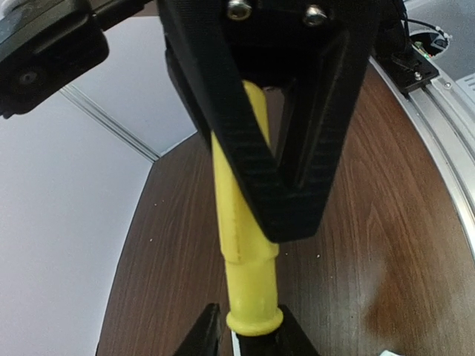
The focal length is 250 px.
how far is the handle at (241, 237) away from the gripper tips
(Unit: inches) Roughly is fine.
approx. 2 inches
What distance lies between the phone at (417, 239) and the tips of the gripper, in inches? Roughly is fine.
phone not found
